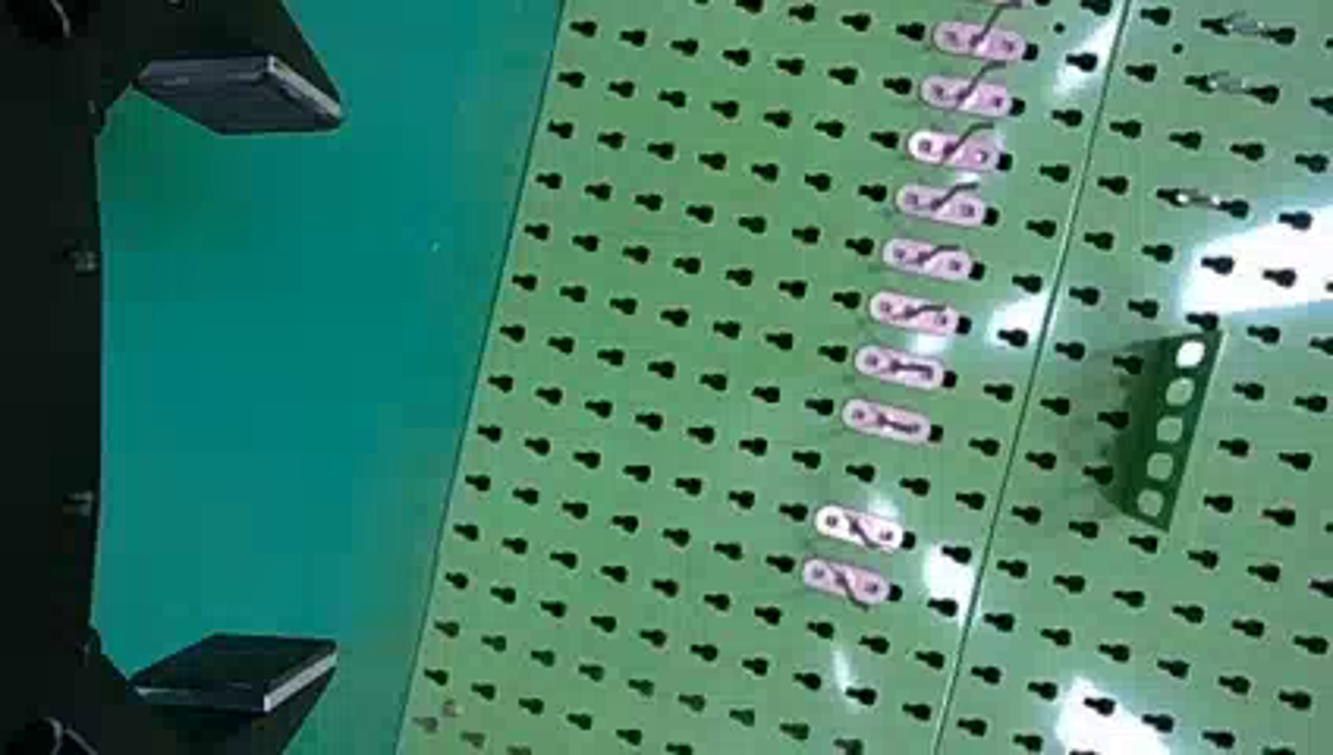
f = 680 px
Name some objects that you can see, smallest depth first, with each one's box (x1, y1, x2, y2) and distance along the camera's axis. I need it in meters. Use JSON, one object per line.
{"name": "metal hook", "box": [1201, 69, 1251, 94], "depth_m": 0.663}
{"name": "metal hook", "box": [1163, 189, 1223, 211], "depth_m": 0.669}
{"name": "green perforated metal board", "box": [402, 0, 1333, 755], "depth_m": 0.697}

